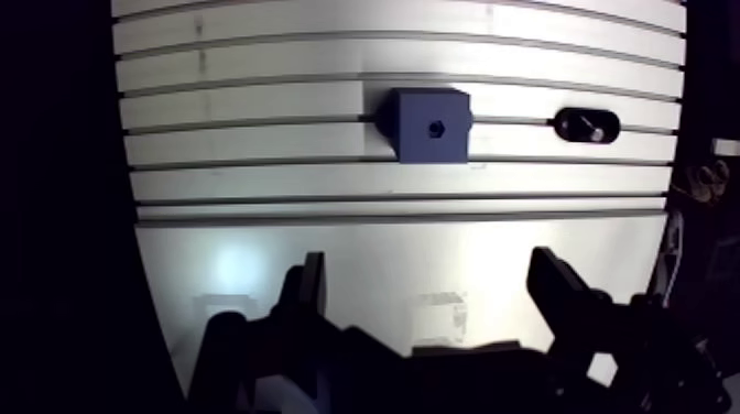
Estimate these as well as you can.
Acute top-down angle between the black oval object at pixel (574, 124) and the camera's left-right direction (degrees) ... 3
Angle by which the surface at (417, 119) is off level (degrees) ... 0
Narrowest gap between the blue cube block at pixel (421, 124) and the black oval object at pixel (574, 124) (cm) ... 14.2
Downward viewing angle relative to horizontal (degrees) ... 71
